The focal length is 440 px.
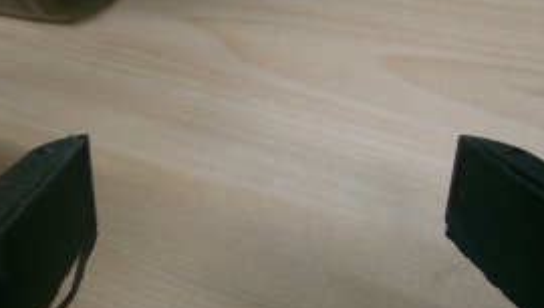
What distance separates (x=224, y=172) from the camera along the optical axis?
155 millimetres

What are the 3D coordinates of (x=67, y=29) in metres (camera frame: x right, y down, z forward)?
(-0.096, -0.059, 0.195)

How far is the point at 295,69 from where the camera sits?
17.3 centimetres

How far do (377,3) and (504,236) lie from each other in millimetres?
131

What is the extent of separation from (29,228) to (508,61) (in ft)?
0.54

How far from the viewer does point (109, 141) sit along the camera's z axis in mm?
165

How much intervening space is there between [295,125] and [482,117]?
6.4 cm

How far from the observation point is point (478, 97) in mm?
160

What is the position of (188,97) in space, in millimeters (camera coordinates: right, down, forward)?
(-33, -22, 171)

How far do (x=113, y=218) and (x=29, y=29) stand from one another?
113 millimetres

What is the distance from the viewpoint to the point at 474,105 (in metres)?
0.16

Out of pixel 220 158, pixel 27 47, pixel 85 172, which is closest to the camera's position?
pixel 85 172

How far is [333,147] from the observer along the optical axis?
156 mm

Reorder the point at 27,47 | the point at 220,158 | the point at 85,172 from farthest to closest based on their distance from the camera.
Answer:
the point at 27,47
the point at 220,158
the point at 85,172

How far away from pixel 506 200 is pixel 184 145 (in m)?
0.11

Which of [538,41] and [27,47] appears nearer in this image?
[538,41]

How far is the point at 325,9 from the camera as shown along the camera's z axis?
0.18 metres

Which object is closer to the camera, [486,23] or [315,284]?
[315,284]

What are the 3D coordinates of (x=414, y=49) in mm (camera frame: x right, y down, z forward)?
(54, -41, 172)

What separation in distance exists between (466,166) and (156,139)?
11.2 cm

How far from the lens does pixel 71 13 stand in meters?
0.19

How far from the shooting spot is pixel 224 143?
16.0 cm

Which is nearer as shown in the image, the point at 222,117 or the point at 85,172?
the point at 85,172
